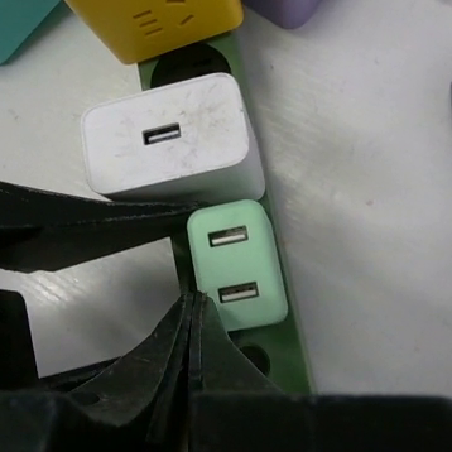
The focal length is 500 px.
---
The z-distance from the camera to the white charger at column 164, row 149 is 6.2 inches.
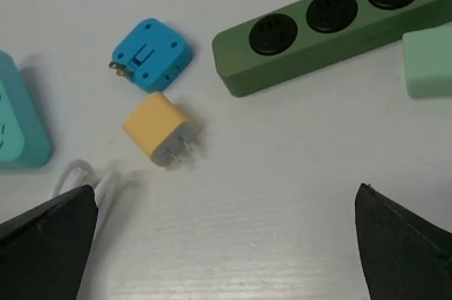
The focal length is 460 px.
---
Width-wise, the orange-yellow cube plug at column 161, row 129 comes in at 2.0 inches.
